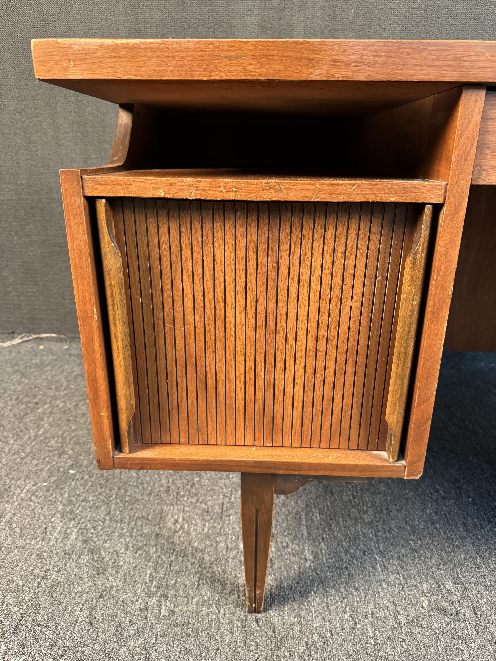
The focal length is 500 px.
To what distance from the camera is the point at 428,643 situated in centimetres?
64

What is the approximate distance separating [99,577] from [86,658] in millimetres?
124

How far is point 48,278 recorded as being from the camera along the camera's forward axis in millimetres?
1498

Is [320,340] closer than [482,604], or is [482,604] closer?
[320,340]

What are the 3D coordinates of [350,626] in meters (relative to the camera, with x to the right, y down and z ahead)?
(0.14, 0.39, 0.66)

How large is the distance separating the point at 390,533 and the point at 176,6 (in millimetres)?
1215

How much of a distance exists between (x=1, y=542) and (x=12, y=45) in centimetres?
118

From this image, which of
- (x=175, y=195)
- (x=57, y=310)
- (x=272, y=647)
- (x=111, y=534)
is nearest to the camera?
(x=175, y=195)

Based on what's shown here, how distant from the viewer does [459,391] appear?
4.13 ft

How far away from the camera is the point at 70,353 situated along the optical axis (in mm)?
1466

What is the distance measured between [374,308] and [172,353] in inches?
8.3

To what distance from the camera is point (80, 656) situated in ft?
2.03

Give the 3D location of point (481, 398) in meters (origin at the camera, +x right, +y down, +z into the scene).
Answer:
(0.58, 0.17, 1.23)

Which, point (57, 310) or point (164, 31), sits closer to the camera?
point (164, 31)

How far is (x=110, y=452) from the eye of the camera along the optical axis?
1.77 ft

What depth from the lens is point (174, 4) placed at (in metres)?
1.16

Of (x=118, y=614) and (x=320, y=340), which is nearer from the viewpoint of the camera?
(x=320, y=340)

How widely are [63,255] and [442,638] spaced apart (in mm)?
1303

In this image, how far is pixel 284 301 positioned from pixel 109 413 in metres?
0.22

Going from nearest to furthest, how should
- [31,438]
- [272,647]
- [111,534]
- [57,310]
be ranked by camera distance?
[272,647] → [111,534] → [31,438] → [57,310]

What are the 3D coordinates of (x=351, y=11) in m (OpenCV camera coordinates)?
(0.23, -0.73, 1.12)

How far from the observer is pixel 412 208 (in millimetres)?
458

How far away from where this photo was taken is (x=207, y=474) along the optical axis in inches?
38.3
